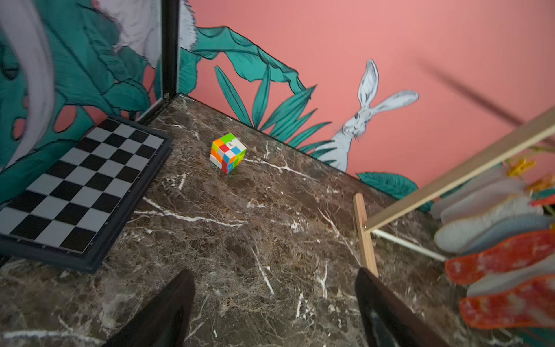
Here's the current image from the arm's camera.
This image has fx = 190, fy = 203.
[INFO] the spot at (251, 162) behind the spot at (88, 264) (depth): 25 cm
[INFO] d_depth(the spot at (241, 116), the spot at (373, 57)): 15 cm
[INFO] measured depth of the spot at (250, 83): 53 cm
